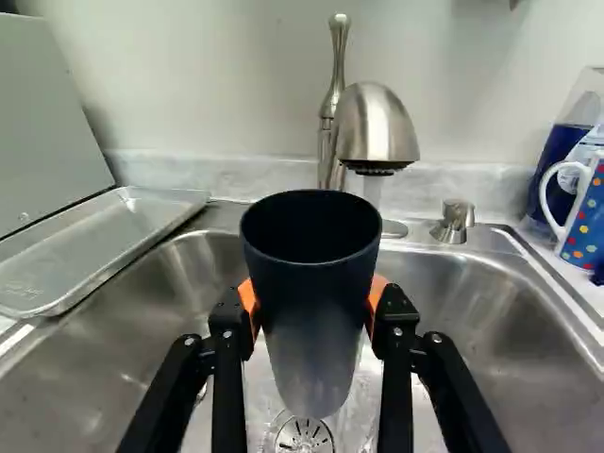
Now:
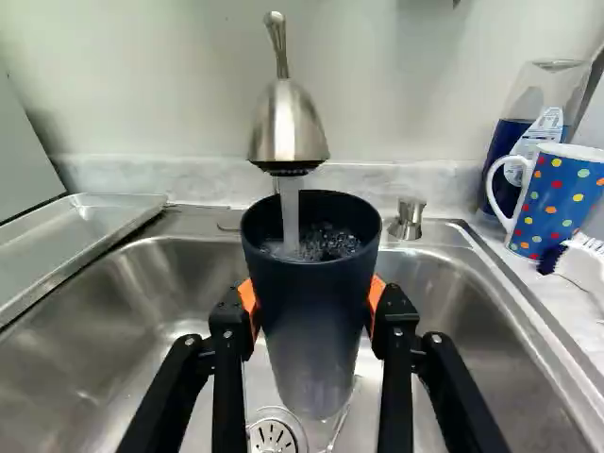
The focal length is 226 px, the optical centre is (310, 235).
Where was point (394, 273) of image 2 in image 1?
[436, 277]
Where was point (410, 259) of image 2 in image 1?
[456, 263]
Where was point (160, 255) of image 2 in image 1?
[206, 247]
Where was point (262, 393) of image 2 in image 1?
hidden
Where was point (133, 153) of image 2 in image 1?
[179, 149]
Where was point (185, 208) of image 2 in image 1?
[226, 204]
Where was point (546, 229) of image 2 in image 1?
[602, 239]
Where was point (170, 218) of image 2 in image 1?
[212, 213]
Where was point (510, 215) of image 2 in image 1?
[562, 223]
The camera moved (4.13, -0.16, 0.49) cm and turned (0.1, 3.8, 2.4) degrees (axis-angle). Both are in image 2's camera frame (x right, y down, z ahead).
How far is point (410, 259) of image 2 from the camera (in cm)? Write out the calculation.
In image 1: (456, 263)
Lens distortion: small
Corrected for the turn = (456, 263) rotated by (-0.1, -3.8, -2.4) degrees = (437, 257)
Parallax in x = 437 - 410 = 27 px
Pixels from centre = 437 - 310 = 127 px
Depth = (focal length · move right - pixels from centre · move ahead) / parallax = (226 · 4.13 - 127 · 0.49) / 27 = (933.38 - 62.23) / 27 = 871.15 / 27 = 32.3 cm
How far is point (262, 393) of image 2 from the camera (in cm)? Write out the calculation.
In image 1: hidden, so can't triangulate
Depth ≈ 34.2 cm
